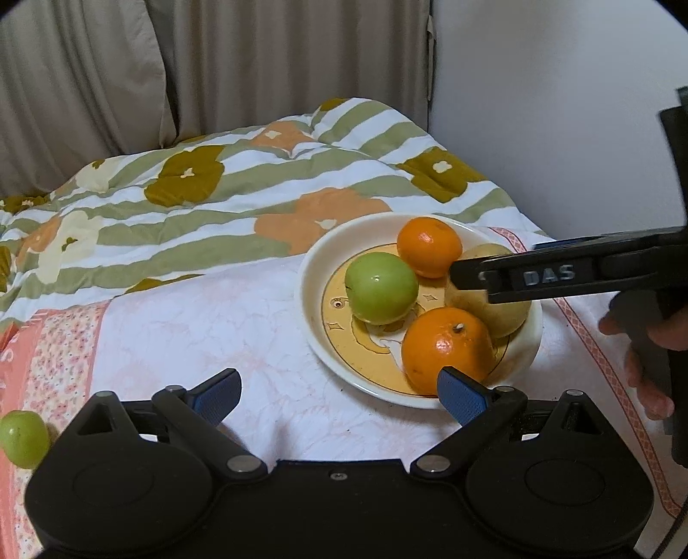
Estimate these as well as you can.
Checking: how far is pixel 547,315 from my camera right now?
Estimated at 10.3 inches.
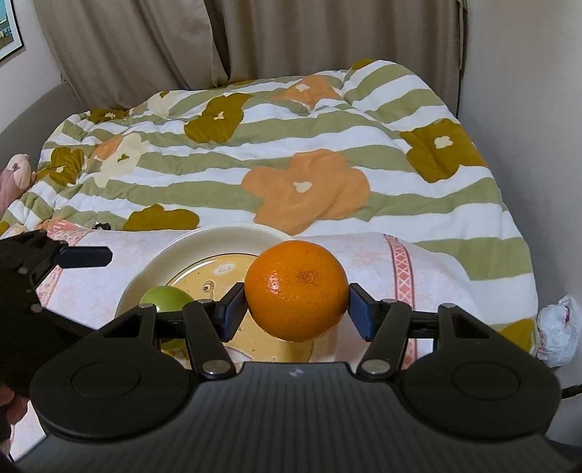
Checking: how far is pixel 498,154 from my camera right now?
Estimated at 28.7 inches.
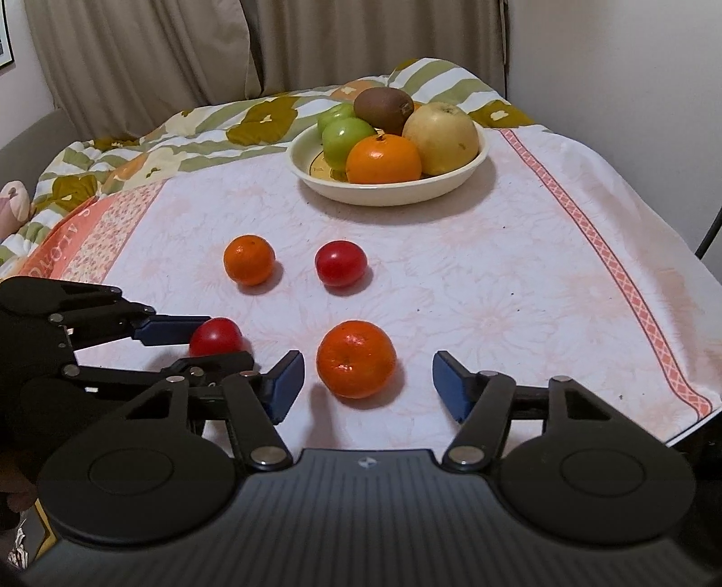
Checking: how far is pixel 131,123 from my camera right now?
Estimated at 48.0 inches.
